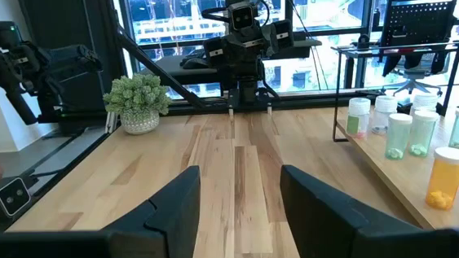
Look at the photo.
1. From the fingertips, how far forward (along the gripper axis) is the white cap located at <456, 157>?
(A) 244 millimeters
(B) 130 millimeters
B
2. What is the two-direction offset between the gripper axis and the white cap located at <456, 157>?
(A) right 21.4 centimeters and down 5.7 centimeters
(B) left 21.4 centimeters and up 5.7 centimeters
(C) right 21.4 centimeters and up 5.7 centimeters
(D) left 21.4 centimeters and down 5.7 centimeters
A
